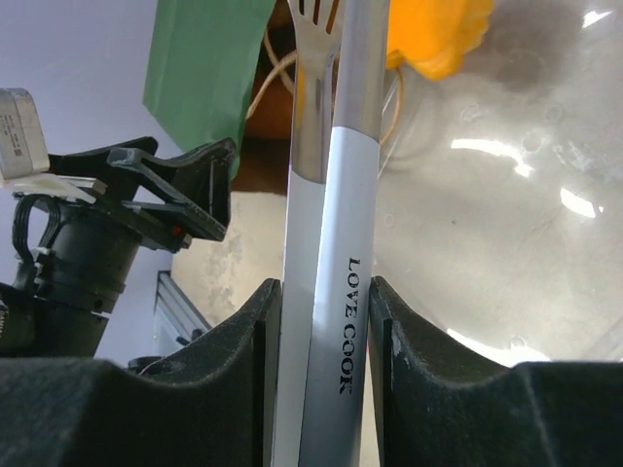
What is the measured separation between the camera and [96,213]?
0.863ft

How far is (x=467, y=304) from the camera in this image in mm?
304

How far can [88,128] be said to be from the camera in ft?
2.230

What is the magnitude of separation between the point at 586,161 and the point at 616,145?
0.017 metres

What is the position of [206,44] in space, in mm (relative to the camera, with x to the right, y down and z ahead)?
(-97, -176, 396)

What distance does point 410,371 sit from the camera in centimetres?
7.4

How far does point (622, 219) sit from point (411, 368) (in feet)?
0.723

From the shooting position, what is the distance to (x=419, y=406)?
2.61 inches

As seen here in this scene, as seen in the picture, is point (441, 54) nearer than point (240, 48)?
Yes

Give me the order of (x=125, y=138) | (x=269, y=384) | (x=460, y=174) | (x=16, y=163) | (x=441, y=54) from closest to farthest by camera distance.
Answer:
(x=269, y=384)
(x=16, y=163)
(x=441, y=54)
(x=460, y=174)
(x=125, y=138)

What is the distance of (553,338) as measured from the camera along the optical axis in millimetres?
256

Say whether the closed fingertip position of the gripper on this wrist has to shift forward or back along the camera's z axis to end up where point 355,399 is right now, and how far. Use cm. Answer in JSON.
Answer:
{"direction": "back", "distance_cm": 3.0}

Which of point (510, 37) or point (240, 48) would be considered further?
point (240, 48)

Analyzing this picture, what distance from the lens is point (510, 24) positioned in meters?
0.275

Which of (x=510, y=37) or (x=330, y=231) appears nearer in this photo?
(x=330, y=231)

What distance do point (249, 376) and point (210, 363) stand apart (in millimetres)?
15

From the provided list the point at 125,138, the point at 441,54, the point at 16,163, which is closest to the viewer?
the point at 16,163

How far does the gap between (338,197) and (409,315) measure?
43 millimetres

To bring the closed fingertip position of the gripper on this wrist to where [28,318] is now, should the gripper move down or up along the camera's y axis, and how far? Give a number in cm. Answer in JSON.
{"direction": "down", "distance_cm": 2.9}

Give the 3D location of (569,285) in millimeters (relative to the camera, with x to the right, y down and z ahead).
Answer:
(158, 32, 248)

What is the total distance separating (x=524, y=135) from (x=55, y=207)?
0.985 ft

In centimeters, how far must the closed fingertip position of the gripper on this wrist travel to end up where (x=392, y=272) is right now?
22.4

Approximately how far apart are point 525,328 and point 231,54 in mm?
310

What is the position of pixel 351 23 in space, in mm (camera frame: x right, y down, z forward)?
(13, -69, 139)

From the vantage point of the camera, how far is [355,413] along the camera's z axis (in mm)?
119

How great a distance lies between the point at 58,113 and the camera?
2.131 feet

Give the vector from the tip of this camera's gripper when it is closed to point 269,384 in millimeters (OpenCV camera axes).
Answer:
(-16, 23, -35)
